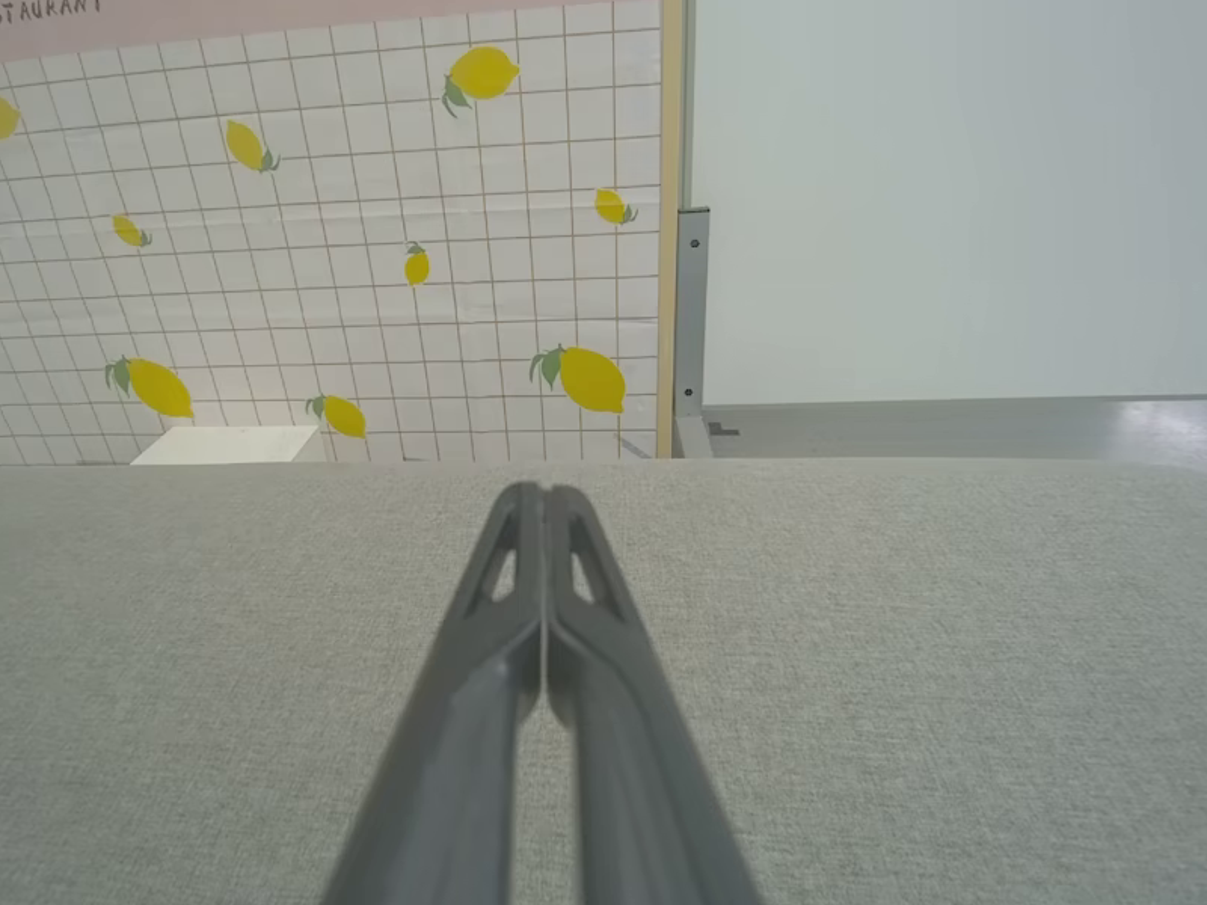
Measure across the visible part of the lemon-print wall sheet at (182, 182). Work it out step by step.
Actual size ≈ 46.3 cm
Opposite edges: (171, 42), (201, 423)
Size in pixels = sqrt((201 - 171)^2 + (423 - 42)^2) = 382 px
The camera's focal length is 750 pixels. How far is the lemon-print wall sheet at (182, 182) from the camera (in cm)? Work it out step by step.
Distance = focal length * actual size / size in pixels = 750 * 46.3 / 382 = 90.9 cm
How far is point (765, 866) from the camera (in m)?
0.21
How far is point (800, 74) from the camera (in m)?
0.87
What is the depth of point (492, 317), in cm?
89.3
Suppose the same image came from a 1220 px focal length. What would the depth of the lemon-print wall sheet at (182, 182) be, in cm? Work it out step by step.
Distance = focal length * actual size / size in pixels = 1220 * 46.3 / 382 = 147.9 cm
